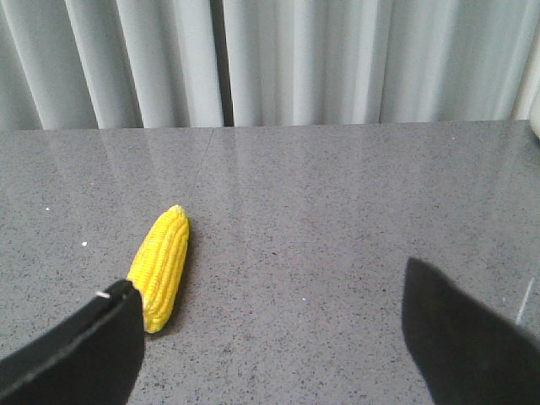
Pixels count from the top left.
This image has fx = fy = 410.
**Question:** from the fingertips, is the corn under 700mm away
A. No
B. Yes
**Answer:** B

